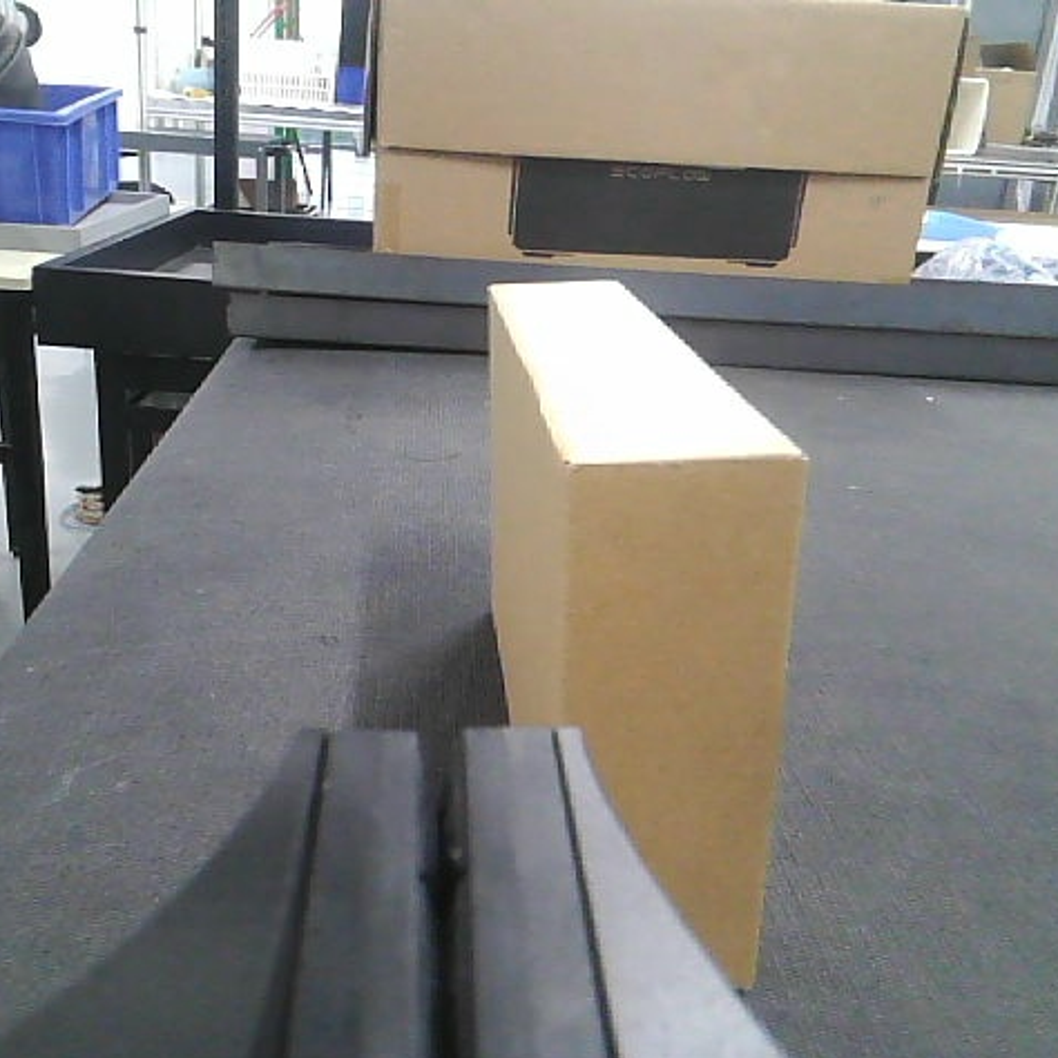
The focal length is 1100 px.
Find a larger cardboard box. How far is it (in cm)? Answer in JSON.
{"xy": [690, 135], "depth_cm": 90.9}
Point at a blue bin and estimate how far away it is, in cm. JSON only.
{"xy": [30, 166], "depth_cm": 152.7}
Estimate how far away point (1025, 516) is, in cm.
65.6
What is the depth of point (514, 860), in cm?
8.8
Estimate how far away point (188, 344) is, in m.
1.363
